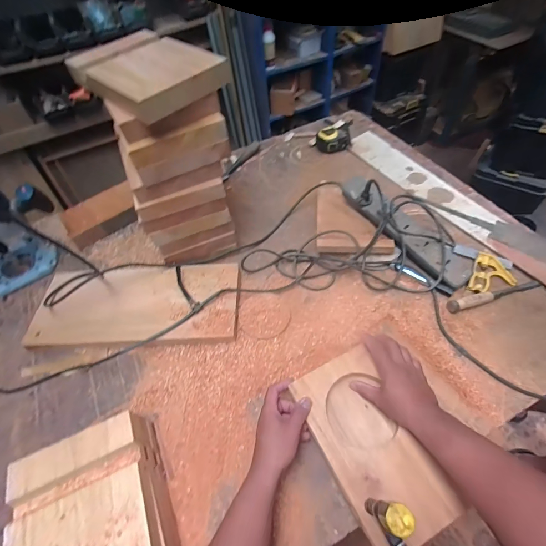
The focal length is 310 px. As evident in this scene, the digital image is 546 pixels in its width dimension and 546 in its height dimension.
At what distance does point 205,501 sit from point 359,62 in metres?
2.243

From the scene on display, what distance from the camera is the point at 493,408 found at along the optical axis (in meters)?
0.519

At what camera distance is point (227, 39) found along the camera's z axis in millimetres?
1515

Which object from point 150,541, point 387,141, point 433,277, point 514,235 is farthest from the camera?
point 387,141

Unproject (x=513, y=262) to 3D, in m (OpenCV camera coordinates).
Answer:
(0.529, -0.024, 0.683)

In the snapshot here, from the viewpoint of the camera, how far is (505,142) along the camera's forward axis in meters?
1.695

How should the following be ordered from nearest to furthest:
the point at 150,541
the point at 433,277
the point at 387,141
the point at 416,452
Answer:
the point at 150,541 → the point at 416,452 → the point at 433,277 → the point at 387,141

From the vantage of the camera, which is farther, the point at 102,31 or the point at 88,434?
the point at 102,31

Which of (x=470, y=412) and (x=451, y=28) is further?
(x=451, y=28)

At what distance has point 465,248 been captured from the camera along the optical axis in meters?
0.713

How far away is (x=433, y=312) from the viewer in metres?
0.632

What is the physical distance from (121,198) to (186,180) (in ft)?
1.319

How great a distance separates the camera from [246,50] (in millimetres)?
1581

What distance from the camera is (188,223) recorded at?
2.142 ft

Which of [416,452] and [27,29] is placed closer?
[416,452]

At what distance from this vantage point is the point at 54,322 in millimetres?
646

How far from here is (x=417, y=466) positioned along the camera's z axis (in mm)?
433

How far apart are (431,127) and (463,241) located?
204.7 cm

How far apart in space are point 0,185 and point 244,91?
1.276 m

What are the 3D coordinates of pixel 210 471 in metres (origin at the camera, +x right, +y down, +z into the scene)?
(-0.101, 0.322, 0.503)

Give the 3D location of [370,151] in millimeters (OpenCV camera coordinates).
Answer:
(300, -375, 957)

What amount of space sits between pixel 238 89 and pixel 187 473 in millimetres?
1753

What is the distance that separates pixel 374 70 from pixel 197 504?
2299mm
